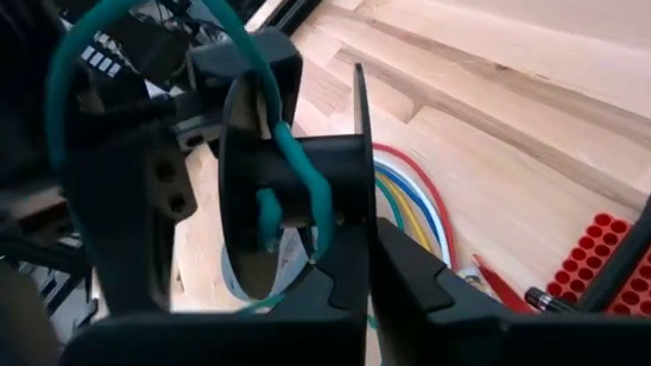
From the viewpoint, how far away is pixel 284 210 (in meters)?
0.114

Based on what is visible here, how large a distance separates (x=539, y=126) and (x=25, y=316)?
0.304 metres

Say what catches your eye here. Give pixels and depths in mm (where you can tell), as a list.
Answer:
- flat dark disc (356, 174): 110 mm
- red block (650, 281): 188 mm
- green cord (314, 185)

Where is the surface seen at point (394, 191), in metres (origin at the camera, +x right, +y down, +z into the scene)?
(0.059, 0.007, 0.329)

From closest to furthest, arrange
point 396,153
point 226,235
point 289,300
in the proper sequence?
1. point 289,300
2. point 226,235
3. point 396,153

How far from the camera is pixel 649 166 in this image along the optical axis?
0.222m

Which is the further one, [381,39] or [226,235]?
[381,39]

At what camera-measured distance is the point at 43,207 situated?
0.410 feet

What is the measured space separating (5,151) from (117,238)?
0.137ft

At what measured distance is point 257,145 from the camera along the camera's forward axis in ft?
0.384

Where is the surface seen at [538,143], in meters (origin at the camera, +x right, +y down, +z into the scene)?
(0.153, -0.029, 0.271)

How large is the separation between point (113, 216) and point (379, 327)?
79 mm

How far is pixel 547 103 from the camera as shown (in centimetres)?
28.1

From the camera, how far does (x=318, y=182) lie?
0.110m

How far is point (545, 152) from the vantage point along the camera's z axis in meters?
0.265

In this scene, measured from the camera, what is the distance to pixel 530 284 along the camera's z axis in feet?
0.769

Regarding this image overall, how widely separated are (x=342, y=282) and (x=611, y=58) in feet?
0.986
